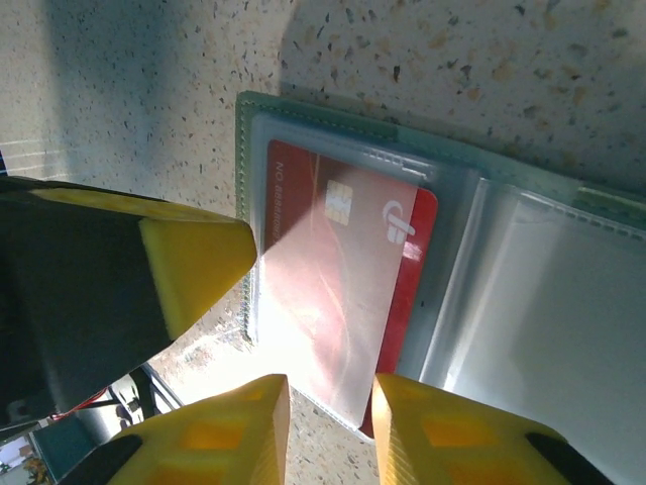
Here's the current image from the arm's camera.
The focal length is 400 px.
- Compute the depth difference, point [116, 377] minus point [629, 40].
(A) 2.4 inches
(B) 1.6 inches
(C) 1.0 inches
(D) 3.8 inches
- (B)
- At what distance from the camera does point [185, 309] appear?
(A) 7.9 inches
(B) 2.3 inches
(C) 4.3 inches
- (C)
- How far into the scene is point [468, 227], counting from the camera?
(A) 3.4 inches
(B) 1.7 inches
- (A)
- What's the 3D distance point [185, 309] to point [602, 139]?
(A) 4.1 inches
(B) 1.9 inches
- (A)
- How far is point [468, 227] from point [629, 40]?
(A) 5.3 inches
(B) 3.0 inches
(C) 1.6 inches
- (C)
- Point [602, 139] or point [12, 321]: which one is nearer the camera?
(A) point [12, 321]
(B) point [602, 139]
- (B)
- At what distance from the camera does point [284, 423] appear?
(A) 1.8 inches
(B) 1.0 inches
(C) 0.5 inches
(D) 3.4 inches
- (D)
